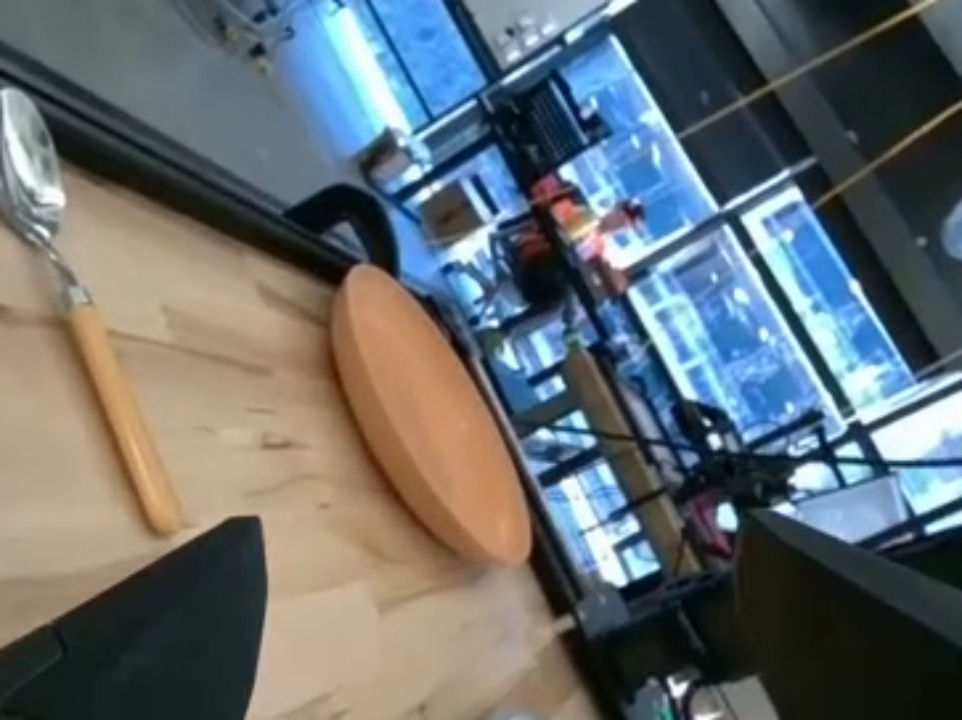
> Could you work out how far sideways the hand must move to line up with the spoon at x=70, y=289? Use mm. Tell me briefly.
153 millimeters left or so.
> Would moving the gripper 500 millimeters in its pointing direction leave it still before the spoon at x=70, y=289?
no
